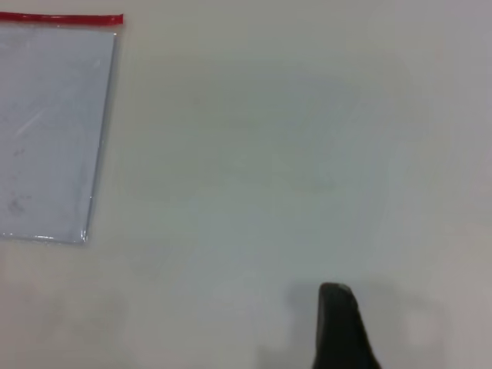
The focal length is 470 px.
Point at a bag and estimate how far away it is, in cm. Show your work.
Location: (46, 131)
Edges: (57, 241), (61, 15)
Span in pixels = sqrt((61 - 57)^2 + (241 - 15)^2) = 226 px
True span ≈ 23.8 cm
Depth = focal length * true span / span in pixels = 470 * 23.8 / 226 = 49.5 cm
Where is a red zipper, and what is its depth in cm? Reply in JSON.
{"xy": [61, 18], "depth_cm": 49.4}
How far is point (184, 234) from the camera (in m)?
0.439
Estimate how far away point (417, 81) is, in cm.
47.0
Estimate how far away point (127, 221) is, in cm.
44.3
